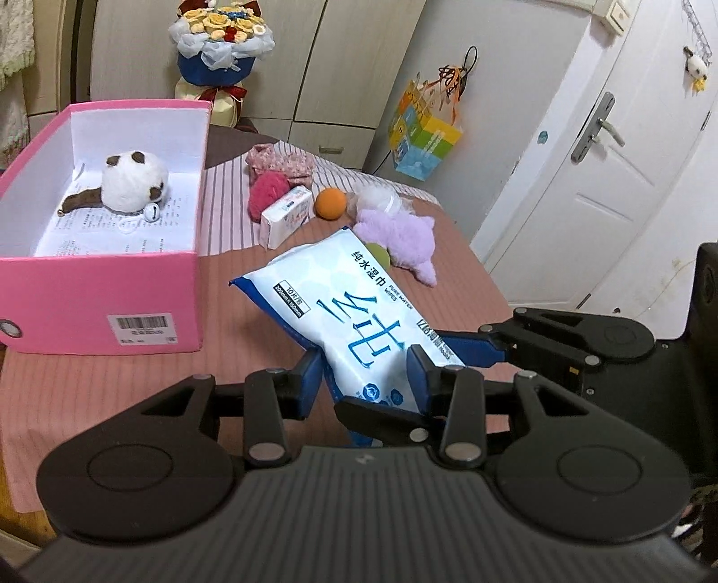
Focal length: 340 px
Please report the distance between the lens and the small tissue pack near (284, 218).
0.345m

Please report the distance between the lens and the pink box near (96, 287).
0.157m

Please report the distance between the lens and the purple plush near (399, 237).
0.397m

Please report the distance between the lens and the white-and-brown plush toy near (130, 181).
0.281m

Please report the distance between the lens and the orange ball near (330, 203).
0.414m

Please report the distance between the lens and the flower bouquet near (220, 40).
0.551m

